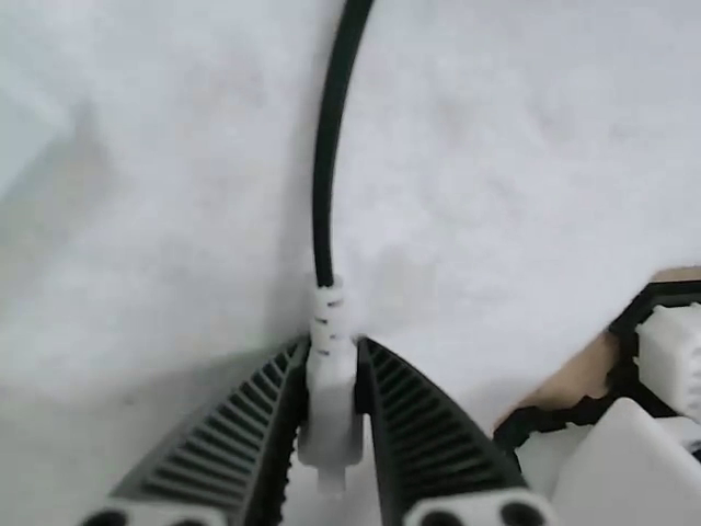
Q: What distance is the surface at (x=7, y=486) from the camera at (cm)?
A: 12 cm
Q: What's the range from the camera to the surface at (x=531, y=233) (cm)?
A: 14 cm
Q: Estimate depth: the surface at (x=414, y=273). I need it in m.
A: 0.13 m
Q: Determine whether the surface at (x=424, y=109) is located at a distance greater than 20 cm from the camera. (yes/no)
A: no
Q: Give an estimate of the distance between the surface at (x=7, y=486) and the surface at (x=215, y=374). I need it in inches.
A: 2 in
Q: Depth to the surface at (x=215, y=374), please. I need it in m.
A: 0.12 m
